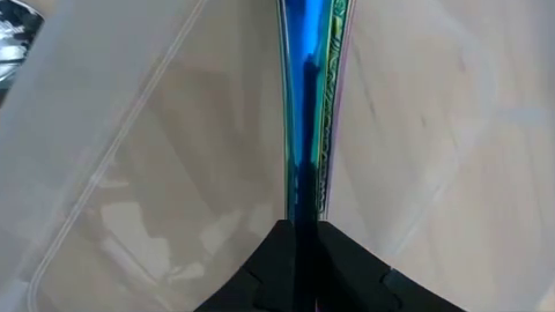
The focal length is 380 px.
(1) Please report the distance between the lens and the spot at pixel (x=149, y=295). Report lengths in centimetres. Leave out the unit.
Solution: 13.2
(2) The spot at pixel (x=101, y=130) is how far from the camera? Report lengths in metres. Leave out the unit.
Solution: 0.118
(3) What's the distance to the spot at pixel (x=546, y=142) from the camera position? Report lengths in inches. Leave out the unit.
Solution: 7.1
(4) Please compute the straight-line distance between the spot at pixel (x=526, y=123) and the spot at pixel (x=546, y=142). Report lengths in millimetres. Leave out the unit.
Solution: 18
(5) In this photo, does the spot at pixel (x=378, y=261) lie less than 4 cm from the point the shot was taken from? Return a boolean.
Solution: False
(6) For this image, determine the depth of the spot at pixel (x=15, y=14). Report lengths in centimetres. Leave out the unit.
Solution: 10.5
